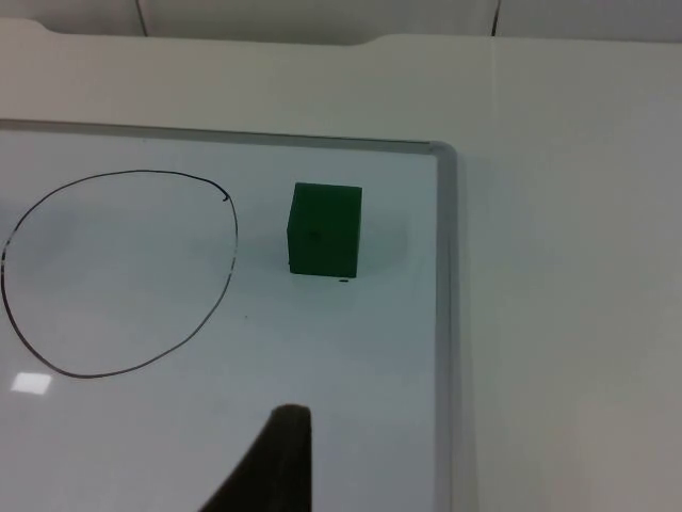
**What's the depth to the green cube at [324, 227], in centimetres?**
The distance from the camera to the green cube at [324, 227] is 45.3 centimetres.

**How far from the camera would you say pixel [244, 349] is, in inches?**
Relative to the camera, pixel [244, 349] sits at a depth of 17.6 inches.

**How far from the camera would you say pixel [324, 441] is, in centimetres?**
The range from the camera to pixel [324, 441] is 40.2 centimetres.

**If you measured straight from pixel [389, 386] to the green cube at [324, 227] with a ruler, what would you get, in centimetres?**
In the real scene, pixel [389, 386] and the green cube at [324, 227] are separated by 11.8 centimetres, point to point.

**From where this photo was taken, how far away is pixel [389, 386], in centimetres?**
The range from the camera to pixel [389, 386] is 42.6 centimetres.

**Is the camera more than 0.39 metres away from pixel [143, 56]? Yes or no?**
yes

